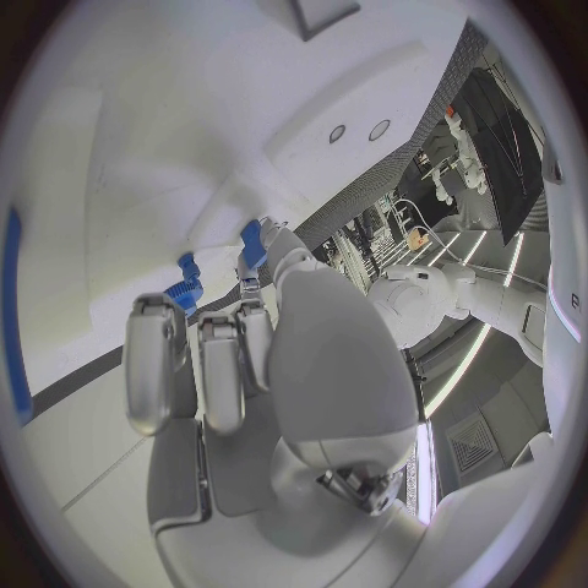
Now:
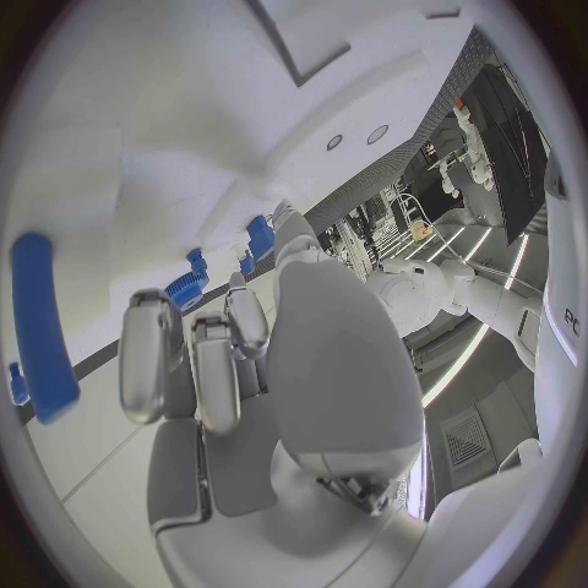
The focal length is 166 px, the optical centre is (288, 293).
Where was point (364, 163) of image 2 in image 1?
[364, 164]
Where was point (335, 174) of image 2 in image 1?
[335, 175]
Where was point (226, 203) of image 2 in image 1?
[219, 199]
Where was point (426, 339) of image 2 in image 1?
[427, 348]
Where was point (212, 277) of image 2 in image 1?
[206, 288]
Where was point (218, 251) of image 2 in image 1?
[212, 258]
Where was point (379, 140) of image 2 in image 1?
[380, 137]
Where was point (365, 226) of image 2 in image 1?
[363, 237]
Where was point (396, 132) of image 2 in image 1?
[397, 128]
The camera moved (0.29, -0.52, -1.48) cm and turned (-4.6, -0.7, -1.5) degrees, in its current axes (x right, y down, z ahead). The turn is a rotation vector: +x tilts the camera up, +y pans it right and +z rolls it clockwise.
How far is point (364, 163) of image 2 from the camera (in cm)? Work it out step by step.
Same point in image 1: (364, 164)
Lens distortion: too large to triangulate
Depth: about 15.6 cm
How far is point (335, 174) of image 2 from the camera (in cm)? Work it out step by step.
Same point in image 1: (335, 175)
Lens distortion: too large to triangulate
Depth: about 15.1 cm
